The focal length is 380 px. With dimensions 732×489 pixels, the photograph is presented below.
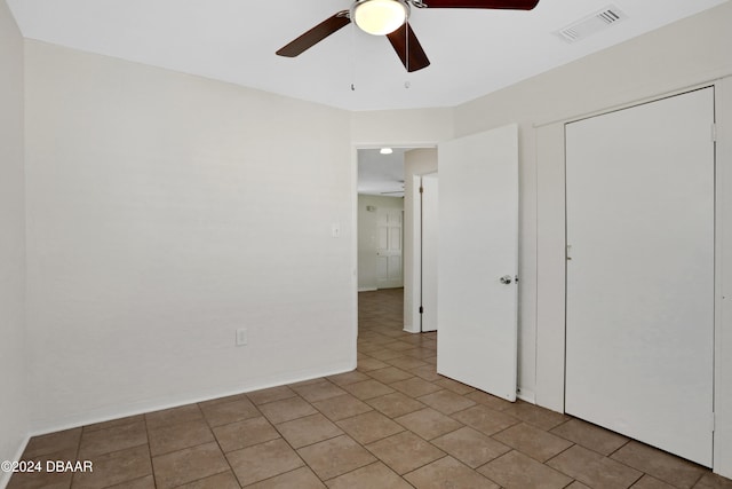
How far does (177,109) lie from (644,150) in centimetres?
309

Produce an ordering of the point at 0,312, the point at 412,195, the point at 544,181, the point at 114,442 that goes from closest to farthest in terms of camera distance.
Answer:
the point at 0,312 → the point at 114,442 → the point at 544,181 → the point at 412,195

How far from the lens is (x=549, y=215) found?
275 cm

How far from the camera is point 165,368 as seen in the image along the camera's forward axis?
273cm

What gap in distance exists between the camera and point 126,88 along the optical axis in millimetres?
2600

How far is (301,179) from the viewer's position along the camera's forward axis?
3340mm

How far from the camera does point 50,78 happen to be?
2.38m

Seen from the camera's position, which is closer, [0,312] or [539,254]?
[0,312]

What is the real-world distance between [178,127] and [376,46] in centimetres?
153

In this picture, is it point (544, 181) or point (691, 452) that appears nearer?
point (691, 452)

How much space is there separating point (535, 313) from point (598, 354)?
1.59ft

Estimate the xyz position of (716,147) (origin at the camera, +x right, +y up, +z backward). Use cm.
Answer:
(184, 51, -201)

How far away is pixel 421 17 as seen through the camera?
205 cm

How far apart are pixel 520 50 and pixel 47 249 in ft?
10.6

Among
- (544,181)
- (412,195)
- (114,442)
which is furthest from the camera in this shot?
(412,195)

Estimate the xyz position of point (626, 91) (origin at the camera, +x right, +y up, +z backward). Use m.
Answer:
(1.59, 0.94, -2.35)

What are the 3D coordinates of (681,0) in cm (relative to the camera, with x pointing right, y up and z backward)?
(159, 123, -194)

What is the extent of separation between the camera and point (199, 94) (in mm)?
2863

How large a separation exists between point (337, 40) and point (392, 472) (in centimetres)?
245

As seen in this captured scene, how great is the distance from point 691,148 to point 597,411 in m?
1.68

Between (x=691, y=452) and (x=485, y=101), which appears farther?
(x=485, y=101)

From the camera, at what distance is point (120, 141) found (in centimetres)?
258

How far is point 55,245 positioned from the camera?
238cm
